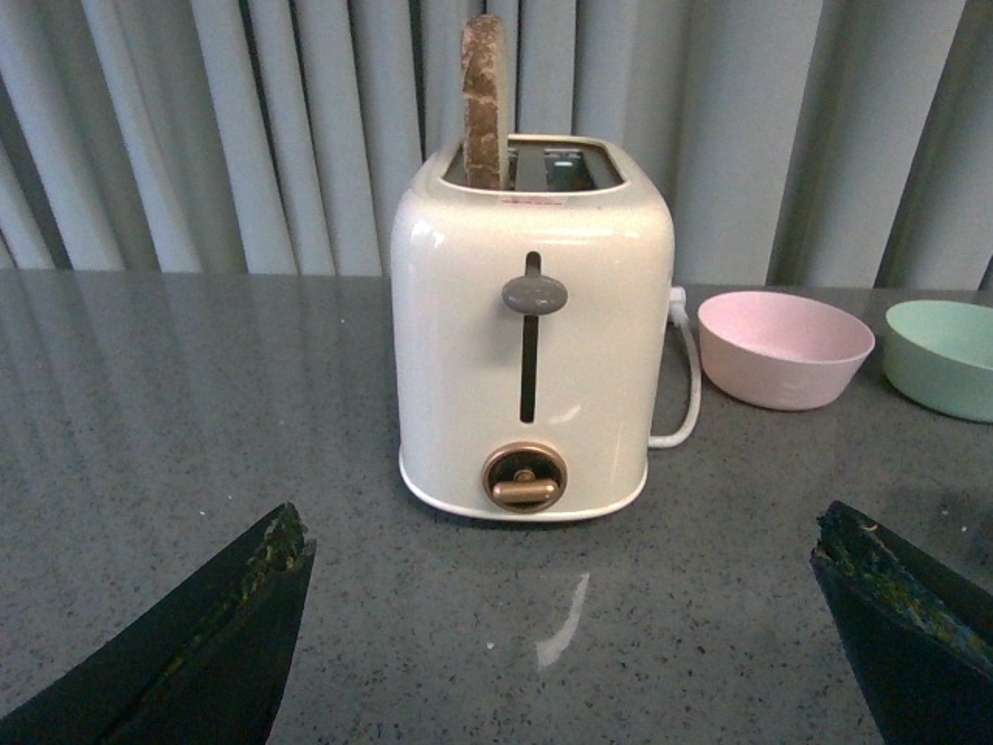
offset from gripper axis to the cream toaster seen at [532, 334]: 0.2 in to the right, 1.6 in down.
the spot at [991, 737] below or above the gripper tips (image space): Below.
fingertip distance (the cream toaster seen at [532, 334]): 6.1 in.
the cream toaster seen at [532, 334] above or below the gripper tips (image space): Above.
